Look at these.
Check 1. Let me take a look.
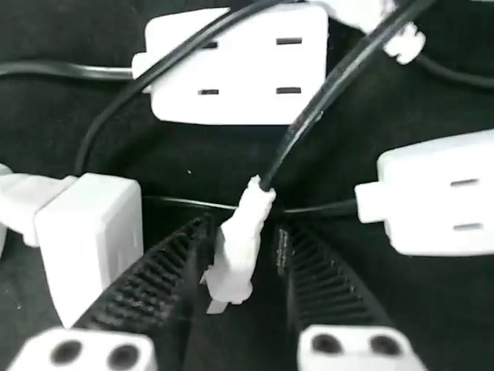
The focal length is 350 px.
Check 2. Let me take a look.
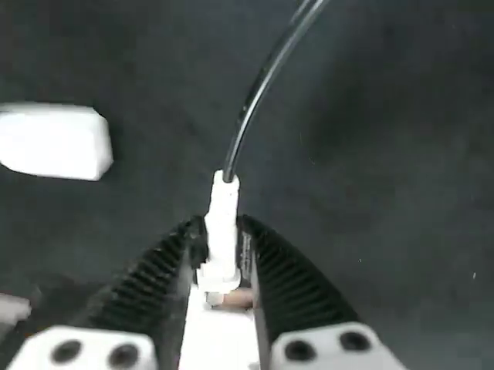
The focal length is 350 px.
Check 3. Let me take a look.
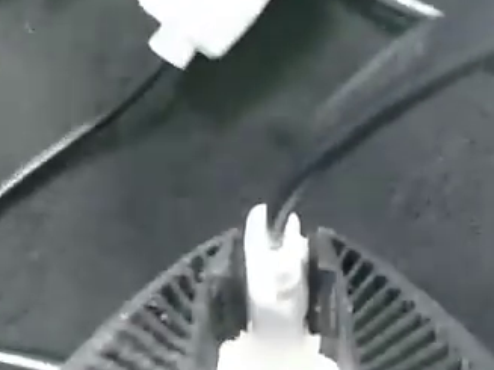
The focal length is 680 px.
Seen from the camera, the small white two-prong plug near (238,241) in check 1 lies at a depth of 0.114 m.
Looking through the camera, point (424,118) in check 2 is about 0.170 m away.
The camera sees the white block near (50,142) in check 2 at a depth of 0.170 m.
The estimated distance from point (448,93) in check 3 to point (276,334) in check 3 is 0.090 m.
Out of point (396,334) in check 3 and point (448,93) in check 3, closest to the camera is point (396,334) in check 3.
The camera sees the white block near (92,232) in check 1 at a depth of 0.101 m.
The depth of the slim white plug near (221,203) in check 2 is 0.125 m.
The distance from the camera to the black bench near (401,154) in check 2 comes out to 0.183 m.
